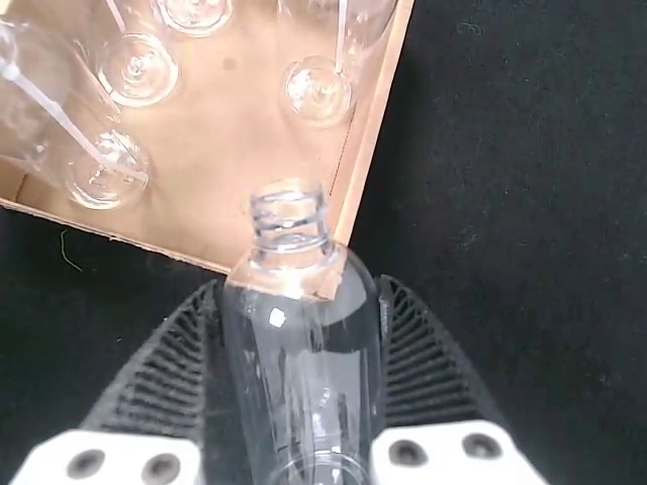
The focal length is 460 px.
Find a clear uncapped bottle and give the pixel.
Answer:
[293,323]

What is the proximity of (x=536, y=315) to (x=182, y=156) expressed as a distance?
0.19m

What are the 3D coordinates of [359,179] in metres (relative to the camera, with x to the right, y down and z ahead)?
(0.016, -0.023, 0.180)

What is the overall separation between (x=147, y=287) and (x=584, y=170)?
0.23m

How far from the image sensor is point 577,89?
0.26 metres

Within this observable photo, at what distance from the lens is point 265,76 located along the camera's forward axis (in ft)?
0.78

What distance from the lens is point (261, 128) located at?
0.23 m

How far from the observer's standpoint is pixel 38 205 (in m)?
0.22

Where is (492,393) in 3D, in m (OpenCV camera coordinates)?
(0.085, 0.076, 0.226)

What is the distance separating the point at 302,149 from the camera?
23.3 centimetres

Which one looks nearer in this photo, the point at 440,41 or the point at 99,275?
the point at 99,275

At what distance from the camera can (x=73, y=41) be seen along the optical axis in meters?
0.22

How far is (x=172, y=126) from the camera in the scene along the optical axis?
0.23 metres

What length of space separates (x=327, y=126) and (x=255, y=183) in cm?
4.8

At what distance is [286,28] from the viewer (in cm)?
24.1

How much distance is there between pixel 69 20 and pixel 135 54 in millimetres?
33

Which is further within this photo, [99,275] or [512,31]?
[512,31]
